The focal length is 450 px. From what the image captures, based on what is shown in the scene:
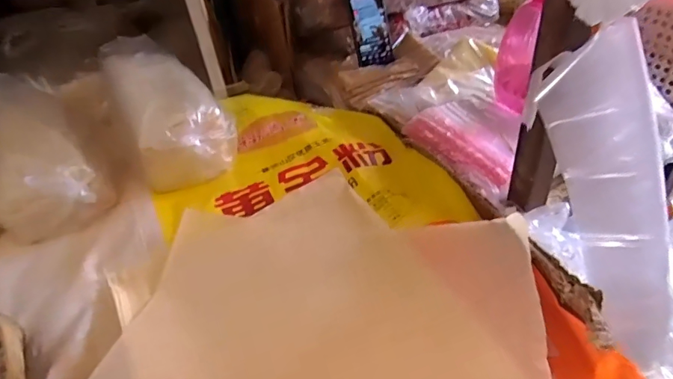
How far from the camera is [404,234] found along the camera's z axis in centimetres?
57.1

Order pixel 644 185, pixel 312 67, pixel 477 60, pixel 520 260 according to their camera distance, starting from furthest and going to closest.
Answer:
pixel 312 67 → pixel 477 60 → pixel 520 260 → pixel 644 185

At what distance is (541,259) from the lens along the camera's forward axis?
45.7 cm

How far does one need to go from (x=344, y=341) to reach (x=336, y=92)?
0.506 m

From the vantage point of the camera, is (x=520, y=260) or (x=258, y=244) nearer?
(x=520, y=260)

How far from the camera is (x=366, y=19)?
88.9 cm

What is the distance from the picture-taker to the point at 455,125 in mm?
682

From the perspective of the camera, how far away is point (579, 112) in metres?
0.411

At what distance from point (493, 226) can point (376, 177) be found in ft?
0.681

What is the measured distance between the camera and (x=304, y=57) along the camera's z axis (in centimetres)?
103.0

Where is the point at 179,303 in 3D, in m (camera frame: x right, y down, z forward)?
(-0.188, 0.137, 0.549)

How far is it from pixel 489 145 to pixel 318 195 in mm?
258

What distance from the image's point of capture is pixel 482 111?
0.727 meters

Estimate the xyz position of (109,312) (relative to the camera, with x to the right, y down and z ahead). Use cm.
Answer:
(-27.1, 14.8, 55.0)

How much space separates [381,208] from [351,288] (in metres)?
0.125

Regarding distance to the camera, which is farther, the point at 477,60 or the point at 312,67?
the point at 312,67

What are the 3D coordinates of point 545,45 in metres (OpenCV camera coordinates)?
(0.210, -0.144, 0.441)

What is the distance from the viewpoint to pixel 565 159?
43.2cm

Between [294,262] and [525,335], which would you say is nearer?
[525,335]

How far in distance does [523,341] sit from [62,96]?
0.816 meters

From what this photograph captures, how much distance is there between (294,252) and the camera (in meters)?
0.596

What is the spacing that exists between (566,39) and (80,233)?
0.674 m

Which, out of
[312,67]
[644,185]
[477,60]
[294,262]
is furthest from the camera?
[312,67]
